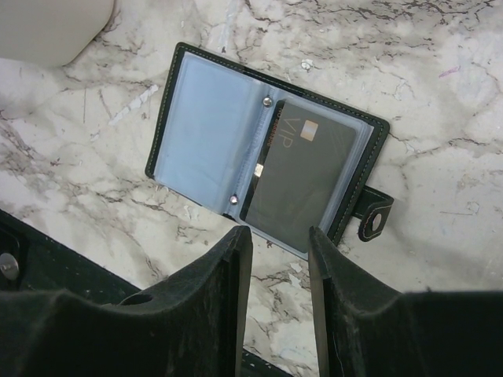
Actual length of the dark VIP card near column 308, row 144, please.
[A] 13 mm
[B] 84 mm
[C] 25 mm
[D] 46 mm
B
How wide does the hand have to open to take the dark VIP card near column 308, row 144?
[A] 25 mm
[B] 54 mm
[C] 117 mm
B
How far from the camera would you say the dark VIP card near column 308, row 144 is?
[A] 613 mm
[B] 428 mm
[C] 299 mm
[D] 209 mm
D
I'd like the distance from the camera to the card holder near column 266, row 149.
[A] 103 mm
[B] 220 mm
B
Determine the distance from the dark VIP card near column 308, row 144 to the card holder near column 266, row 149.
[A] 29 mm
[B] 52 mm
A
